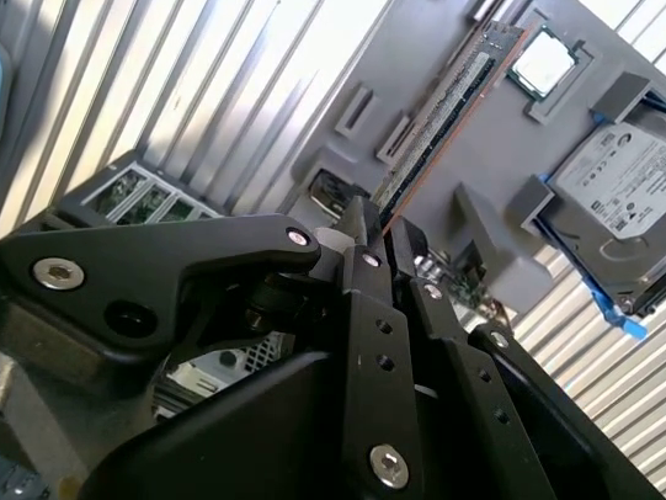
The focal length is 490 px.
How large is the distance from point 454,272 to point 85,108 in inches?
12.05

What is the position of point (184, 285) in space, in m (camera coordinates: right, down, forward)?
(-0.025, 0.006, 0.081)

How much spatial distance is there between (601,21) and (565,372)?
318mm

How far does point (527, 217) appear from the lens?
0.352 meters

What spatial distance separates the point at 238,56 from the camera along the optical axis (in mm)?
349

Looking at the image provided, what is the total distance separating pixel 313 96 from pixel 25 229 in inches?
8.08

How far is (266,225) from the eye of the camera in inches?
4.20

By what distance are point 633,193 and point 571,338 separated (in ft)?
0.679

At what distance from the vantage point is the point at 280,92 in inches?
14.14

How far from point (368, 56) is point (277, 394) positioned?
1.015ft

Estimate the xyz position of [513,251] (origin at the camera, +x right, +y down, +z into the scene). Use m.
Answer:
(0.101, 0.001, 0.267)

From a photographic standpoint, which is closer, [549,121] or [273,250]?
[273,250]

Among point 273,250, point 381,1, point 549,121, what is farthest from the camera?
point 549,121

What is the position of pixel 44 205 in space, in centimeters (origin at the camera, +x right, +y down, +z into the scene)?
(-24.0, -3.8, 41.1)

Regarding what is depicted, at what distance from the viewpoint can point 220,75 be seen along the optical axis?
35.6 centimetres

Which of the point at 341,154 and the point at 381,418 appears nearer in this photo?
the point at 381,418

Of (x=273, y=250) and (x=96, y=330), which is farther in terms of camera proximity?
(x=273, y=250)

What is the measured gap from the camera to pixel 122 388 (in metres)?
0.066

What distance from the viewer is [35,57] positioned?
0.358m

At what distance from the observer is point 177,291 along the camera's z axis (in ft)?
0.251

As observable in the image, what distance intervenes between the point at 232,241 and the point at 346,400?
1.59 inches

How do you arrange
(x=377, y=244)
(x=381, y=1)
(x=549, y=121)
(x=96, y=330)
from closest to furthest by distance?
(x=96, y=330) < (x=377, y=244) < (x=381, y=1) < (x=549, y=121)

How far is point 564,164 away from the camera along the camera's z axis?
358mm
